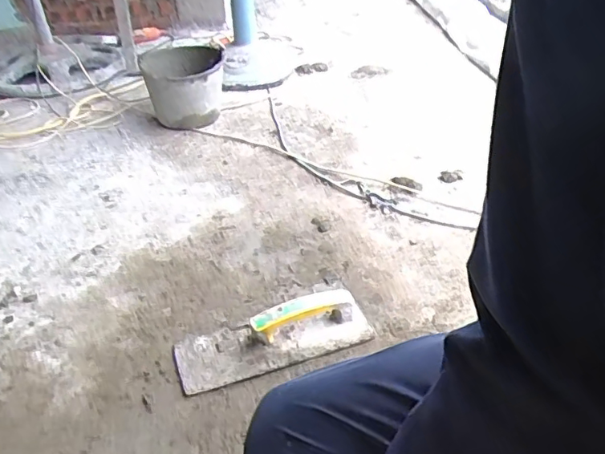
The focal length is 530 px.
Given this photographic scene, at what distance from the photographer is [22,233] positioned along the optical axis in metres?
1.138

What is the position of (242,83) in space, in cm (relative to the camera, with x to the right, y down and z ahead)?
(-20.2, -48.5, 180.7)

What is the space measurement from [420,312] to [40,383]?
59.0 cm

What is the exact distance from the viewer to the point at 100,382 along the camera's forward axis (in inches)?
31.18

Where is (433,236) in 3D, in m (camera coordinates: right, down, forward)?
(0.251, 0.018, 1.022)

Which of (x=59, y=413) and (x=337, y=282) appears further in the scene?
(x=337, y=282)

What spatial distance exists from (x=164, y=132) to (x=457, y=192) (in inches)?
34.17

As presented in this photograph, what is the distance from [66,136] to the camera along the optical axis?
5.113 feet

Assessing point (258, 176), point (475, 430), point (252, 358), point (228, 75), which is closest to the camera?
point (475, 430)

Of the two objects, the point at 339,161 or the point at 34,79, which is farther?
the point at 34,79

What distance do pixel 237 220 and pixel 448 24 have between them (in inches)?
62.63

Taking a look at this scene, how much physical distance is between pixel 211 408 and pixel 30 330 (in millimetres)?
365

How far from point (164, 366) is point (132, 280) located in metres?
0.232

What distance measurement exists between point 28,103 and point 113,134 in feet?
1.673

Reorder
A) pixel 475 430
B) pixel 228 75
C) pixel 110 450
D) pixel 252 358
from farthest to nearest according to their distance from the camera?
pixel 228 75, pixel 252 358, pixel 110 450, pixel 475 430

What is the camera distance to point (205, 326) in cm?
86.8

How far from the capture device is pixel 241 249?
1.043 m

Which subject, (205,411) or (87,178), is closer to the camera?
(205,411)

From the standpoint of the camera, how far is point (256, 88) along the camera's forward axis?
1.785m

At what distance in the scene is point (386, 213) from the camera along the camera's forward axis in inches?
43.27

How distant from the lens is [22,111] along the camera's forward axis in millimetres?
1784

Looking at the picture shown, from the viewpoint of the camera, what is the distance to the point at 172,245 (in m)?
1.068

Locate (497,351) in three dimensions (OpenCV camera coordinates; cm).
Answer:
(11.5, 7.3, 31.3)
